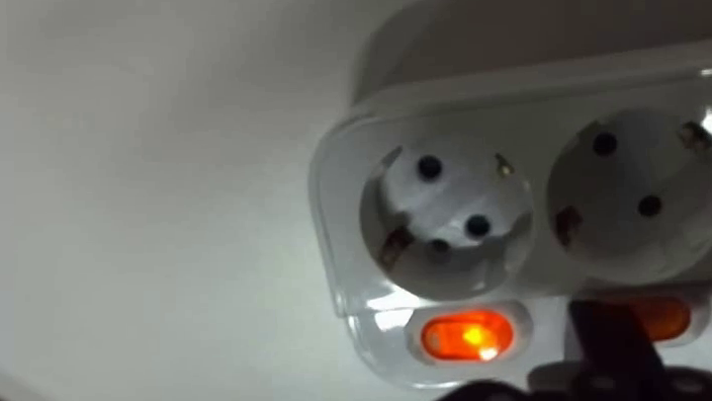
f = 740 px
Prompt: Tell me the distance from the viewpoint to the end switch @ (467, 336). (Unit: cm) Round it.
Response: 17 centimeters

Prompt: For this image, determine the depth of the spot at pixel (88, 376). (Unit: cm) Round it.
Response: 24 centimeters

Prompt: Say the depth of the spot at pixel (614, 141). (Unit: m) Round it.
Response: 0.17 meters

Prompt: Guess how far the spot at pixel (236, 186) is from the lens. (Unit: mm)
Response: 213 millimeters

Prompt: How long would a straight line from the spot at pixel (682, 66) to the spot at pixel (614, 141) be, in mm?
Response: 27 millimeters

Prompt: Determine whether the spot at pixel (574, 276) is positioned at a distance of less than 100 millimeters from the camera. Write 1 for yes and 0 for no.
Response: 0

